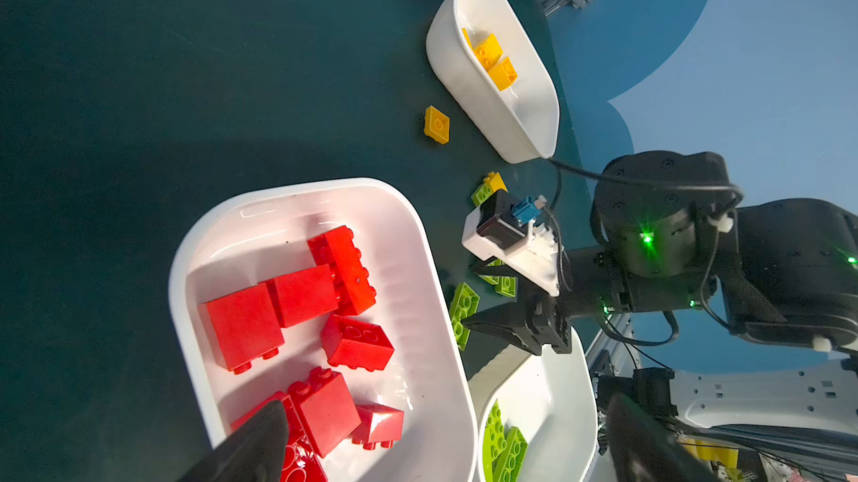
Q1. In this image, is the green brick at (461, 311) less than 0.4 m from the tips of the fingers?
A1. Yes

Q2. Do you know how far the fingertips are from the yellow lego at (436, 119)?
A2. About 12.6 in.

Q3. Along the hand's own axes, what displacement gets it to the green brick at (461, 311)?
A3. 0.7 in to the right; 6.1 in down; 8.4 in forward.

